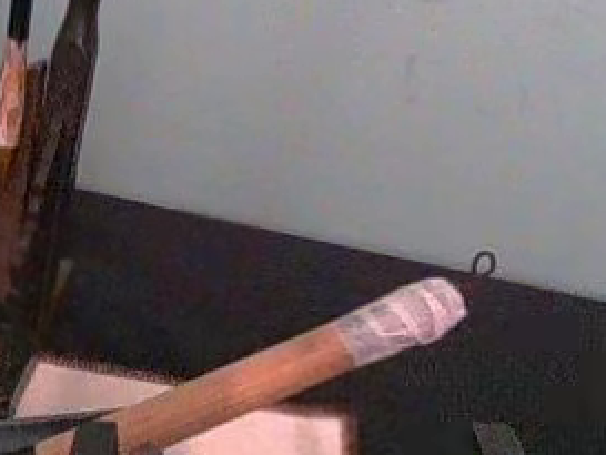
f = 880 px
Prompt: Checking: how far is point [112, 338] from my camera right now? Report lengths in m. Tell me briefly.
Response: From the lens, point [112, 338] is about 0.380 meters away.

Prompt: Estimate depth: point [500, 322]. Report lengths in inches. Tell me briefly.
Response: Point [500, 322] is at a depth of 18.5 inches.

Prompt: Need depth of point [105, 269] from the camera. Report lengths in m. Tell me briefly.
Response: The estimated depth of point [105, 269] from the camera is 0.426 meters.

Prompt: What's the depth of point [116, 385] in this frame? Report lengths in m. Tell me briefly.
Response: The z-distance from the camera to point [116, 385] is 0.352 meters.

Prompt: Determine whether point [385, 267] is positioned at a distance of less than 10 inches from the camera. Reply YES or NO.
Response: NO

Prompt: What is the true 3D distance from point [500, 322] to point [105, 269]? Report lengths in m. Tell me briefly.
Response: The distance from point [500, 322] to point [105, 269] is 0.207 meters.

